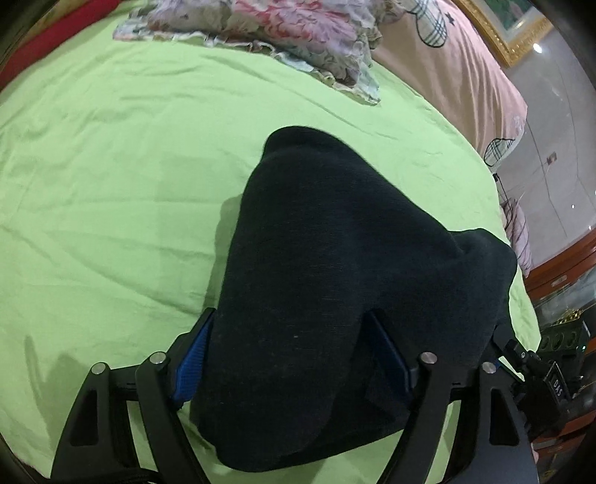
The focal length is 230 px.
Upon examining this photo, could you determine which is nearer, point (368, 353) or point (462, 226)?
point (368, 353)

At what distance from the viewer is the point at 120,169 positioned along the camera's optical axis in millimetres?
109

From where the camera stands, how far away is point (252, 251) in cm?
10.0

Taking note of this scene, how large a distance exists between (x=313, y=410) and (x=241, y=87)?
27.0 cm

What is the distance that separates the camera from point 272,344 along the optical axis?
3.22 inches

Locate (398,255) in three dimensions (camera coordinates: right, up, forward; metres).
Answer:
(0.060, -0.004, 0.121)

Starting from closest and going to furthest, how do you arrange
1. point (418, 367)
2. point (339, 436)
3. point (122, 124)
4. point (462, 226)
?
point (418, 367) < point (339, 436) < point (122, 124) < point (462, 226)

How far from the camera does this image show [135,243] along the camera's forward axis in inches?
4.05

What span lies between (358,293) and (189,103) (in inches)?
7.74

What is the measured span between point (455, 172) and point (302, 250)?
0.46 m

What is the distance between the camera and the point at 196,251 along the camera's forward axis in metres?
0.12

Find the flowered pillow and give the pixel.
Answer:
(282,33)

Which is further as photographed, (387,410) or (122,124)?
(122,124)

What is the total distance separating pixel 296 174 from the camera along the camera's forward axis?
10.8 centimetres

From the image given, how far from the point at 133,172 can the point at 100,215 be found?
36 mm

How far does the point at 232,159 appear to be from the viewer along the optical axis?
5.97 inches

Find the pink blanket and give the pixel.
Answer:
[458, 75]

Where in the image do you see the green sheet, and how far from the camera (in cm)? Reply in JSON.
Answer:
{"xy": [111, 185], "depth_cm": 10.4}

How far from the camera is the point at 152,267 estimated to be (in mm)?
103

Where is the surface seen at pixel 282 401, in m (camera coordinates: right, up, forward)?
(-0.004, -0.058, 0.074)

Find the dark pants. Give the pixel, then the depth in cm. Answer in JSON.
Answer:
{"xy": [335, 279], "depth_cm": 9.7}
